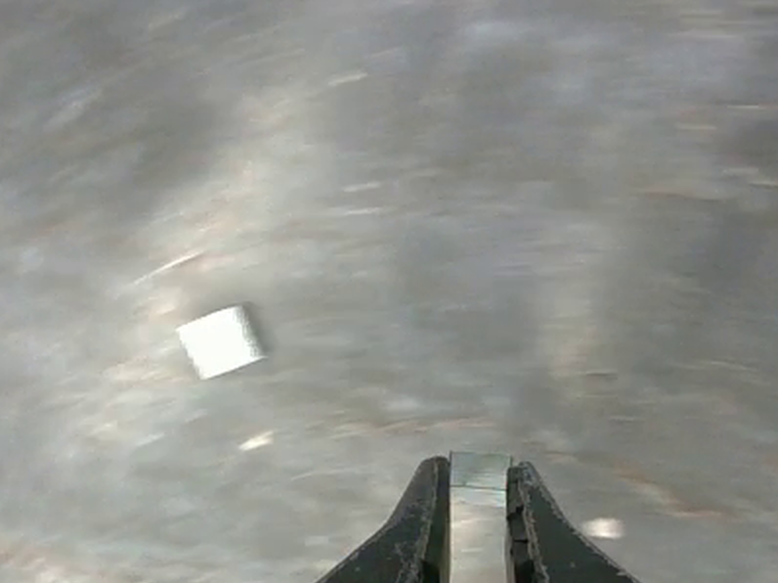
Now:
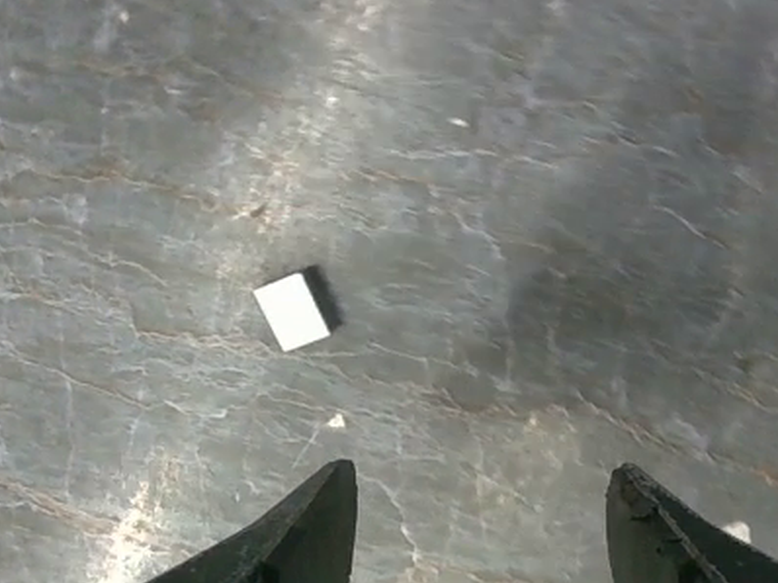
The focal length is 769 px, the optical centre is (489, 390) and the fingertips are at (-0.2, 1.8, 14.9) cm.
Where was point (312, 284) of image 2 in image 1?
[241, 319]
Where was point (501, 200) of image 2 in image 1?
[401, 247]
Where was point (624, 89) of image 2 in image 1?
[492, 162]
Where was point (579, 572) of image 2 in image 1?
[475, 572]
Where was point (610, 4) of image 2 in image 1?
[482, 100]
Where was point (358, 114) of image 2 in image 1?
[279, 181]
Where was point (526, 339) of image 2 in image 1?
[422, 363]
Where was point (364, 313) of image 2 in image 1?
[287, 343]
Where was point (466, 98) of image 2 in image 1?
[369, 168]
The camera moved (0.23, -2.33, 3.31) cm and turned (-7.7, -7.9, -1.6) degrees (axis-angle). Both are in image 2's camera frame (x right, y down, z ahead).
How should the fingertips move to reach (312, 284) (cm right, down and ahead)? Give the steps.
Same point in image 1: (241, 319)
Lens distortion: small
Corrected for the turn = (241, 319) rotated by (7.7, 7.9, 1.6) degrees = (353, 212)
Parallax in y = 212 - 284 = -72 px
Pixels from centre = 212 - 390 = -178 px
Depth = (focal length · move down - pixels from centre · move ahead) / parallax = (769 · (-2.33) - (-178) · 3.31) / (-72) = (-1791.77 - (-589.18)) / (-72) = -1202.59 / (-72) = 16.7 cm
Right of the camera = (x - centre x) · depth / focal length = (312 - 489) · 16.7 / 769 = -3.8 cm
Down from the camera = (y - centre y) · depth / focal length = (284 - 390) · 16.7 / 769 = -2.3 cm
Offset = (right, down, depth) - fingertips = (-3.8, -2.3, 16.7) - (-0.2, 1.8, 14.9) = (-3.6, -4.1, 1.8) cm
Between the fingers? no
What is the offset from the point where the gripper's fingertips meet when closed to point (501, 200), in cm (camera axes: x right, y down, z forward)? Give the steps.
Same point in image 1: (401, 247)
Lens distortion: small
Corrected for the turn = (401, 247) rotated by (7.7, 7.9, 1.6) degrees = (512, 137)
Parallax in y = 137 - 200 = -63 px
Pixels from centre = 137 - 390 = -253 px
Depth = (focal length · move down - pixels from centre · move ahead) / parallax = (769 · (-2.33) - (-253) · 3.31) / (-63) = (-1791.77 - (-837.43)) / (-63) = -954.34 / (-63) = 15.1 cm
Right of the camera = (x - centre x) · depth / focal length = (501 - 489) · 15.1 / 769 = 0.2 cm
Down from the camera = (y - centre y) · depth / focal length = (200 - 390) · 15.1 / 769 = -3.7 cm
Offset = (right, down, depth) - fingertips = (0.2, -3.7, 15.1) - (-0.2, 1.8, 14.9) = (0.4, -5.5, 0.2) cm
Between the fingers? no
